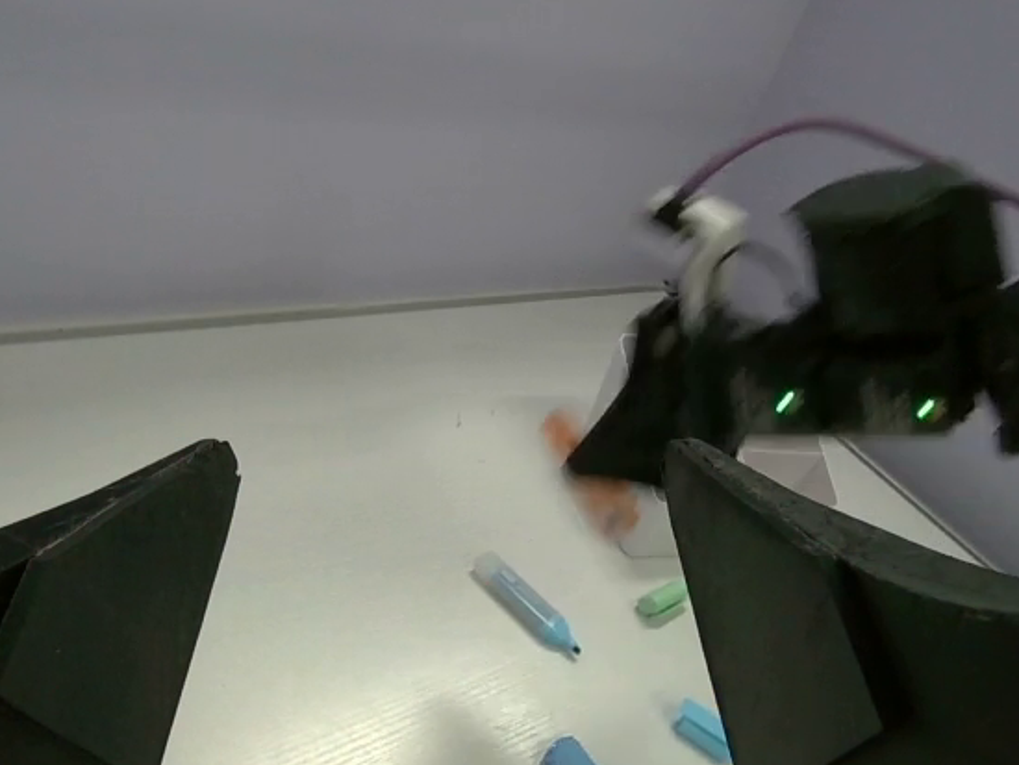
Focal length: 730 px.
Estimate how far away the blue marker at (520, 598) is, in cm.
54.6
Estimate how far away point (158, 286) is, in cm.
72.2
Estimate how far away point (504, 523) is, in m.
0.614
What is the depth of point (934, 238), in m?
0.286
